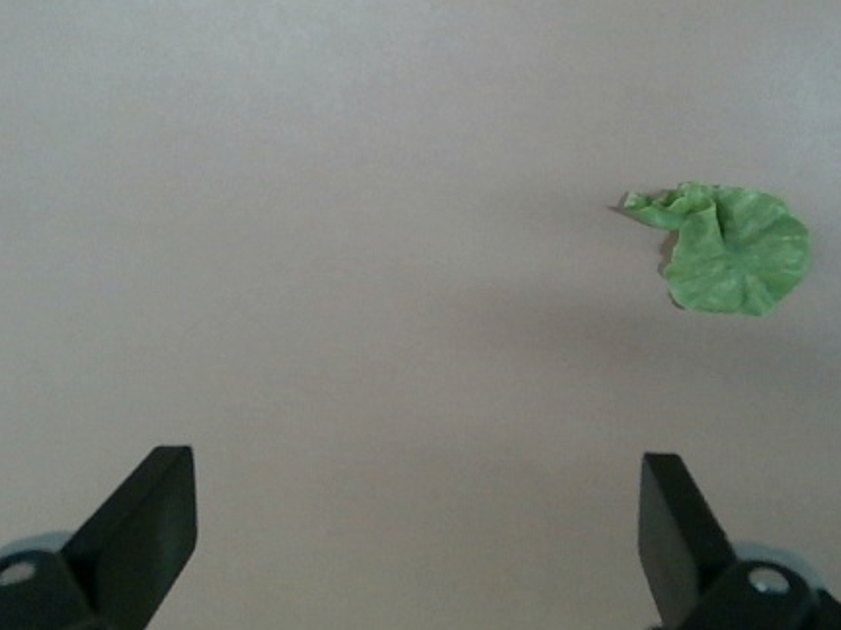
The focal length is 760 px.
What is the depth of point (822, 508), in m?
0.63
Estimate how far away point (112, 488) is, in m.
0.63
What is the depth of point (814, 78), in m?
0.58
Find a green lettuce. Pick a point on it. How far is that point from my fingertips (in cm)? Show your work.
Where the fingertips would meet: at (419, 491), depth ~ 16.4 cm
Green lettuce: at (744, 250), depth ~ 59.7 cm
Ahead = object depth - fingertip depth = 59.7 - 16.4 = 43.3 cm
Right of the fingertips ~ 23.0 cm
Down from the fingertips ~ -2.6 cm
Distance = sqrt(ahead**2 + right**2 + down**2) = sqrt(43.3**2 + 23.0**2 + (-2.6)**2) = 49.1 cm
